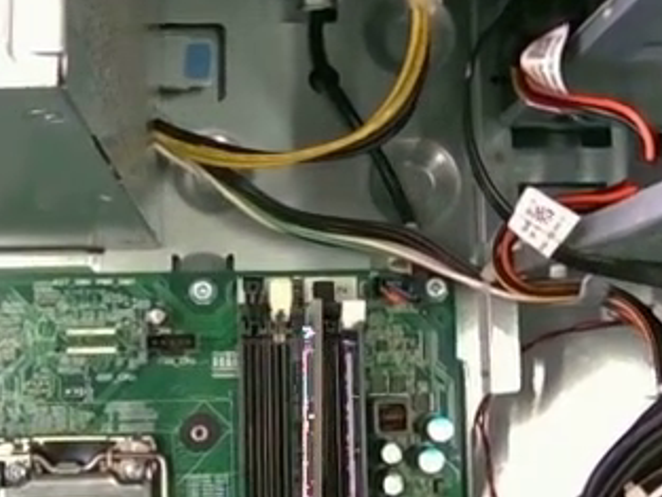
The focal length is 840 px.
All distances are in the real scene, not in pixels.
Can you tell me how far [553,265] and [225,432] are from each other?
110mm

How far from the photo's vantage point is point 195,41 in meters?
0.281

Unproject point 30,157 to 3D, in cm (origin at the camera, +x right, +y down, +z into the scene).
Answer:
(-5.7, -1.7, 15.6)

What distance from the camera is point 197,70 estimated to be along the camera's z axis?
28.0 cm

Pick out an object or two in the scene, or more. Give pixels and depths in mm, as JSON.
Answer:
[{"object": "sockets", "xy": [267, 438], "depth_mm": 248}]

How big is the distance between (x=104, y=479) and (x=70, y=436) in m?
0.016

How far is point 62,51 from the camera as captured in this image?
0.120m

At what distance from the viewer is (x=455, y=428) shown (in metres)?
0.265

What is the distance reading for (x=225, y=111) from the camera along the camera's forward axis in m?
0.279

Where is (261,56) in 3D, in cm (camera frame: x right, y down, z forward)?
(-2.4, -6.3, 28.4)

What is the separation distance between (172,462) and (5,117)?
5.69 inches

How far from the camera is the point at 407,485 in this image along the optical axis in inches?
9.88

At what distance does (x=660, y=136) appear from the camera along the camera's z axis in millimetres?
205

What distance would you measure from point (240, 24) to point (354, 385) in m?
0.129

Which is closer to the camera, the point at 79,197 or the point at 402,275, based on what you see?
the point at 79,197

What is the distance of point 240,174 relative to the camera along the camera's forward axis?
0.896 ft

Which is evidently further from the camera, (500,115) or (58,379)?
(500,115)

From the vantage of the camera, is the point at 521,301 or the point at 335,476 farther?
the point at 521,301
